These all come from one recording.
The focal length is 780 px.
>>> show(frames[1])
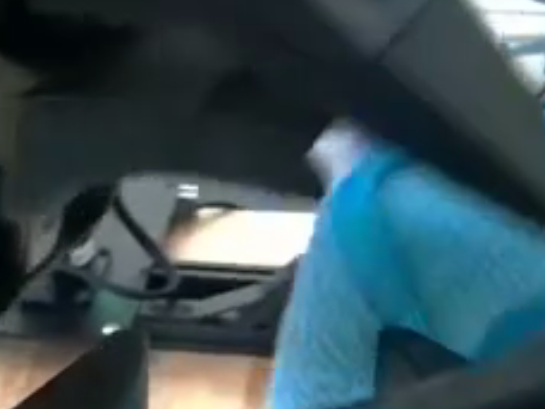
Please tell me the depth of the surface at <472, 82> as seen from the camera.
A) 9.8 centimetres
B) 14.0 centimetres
A
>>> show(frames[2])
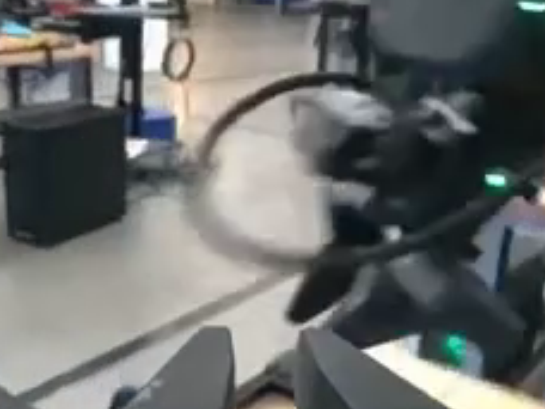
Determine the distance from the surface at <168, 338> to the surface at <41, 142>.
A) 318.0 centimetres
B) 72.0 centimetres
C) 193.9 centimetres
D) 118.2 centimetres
D
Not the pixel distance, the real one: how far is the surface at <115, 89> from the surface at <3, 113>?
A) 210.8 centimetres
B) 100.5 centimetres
B
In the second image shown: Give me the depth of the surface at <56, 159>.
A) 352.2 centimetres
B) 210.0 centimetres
A
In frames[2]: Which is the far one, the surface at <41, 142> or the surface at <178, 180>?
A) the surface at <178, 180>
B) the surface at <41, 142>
A
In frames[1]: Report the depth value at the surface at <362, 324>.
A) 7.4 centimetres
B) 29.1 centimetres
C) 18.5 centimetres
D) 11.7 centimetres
D
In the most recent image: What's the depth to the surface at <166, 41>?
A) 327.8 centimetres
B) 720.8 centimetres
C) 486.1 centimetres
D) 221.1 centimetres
C
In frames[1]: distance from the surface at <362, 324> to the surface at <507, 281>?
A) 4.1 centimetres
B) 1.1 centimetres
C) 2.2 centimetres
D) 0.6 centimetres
C
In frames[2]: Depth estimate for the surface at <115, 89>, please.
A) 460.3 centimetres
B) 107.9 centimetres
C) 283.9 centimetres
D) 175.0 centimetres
A
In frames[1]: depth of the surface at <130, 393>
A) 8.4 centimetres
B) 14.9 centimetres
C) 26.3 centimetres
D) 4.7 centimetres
A
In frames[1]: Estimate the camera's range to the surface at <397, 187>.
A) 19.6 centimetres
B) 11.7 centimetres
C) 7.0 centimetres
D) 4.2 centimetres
B
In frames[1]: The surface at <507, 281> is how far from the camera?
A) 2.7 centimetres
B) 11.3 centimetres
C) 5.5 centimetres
B
